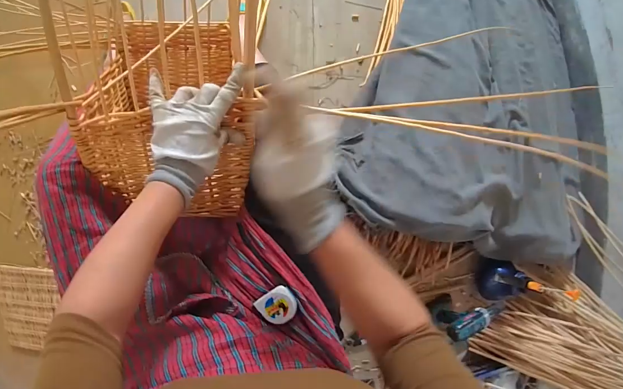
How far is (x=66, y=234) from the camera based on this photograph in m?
0.412

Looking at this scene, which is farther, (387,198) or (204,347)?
(387,198)

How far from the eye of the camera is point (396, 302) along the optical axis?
14.59 inches

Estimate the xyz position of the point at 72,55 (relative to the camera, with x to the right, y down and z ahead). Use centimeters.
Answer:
(-61.7, -35.0, 68.6)

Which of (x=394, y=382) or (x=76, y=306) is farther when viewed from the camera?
(x=394, y=382)

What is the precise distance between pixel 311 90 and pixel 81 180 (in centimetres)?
62.1

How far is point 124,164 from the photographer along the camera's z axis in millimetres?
482

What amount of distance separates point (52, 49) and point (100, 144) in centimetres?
16.9

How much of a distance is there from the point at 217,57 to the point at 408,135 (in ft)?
1.583

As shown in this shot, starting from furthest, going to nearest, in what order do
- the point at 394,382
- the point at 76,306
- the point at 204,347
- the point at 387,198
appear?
the point at 387,198, the point at 204,347, the point at 394,382, the point at 76,306

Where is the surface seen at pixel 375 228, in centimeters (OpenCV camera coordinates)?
(14.9, 7.9, 79.2)

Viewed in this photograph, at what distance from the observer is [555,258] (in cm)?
91.5

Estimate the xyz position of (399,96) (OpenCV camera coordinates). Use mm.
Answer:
(215, -233, 795)

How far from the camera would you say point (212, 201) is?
1.899 ft

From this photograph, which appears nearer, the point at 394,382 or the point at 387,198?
the point at 394,382

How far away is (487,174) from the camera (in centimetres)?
80.6

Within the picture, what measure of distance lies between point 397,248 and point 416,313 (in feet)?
1.834

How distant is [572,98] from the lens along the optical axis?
108.9 centimetres

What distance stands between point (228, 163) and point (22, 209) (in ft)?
2.171

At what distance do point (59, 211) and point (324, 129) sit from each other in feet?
2.066

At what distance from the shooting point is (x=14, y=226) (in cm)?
68.6

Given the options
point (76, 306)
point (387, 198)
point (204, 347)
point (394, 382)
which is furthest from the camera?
point (387, 198)

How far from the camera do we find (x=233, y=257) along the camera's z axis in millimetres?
508
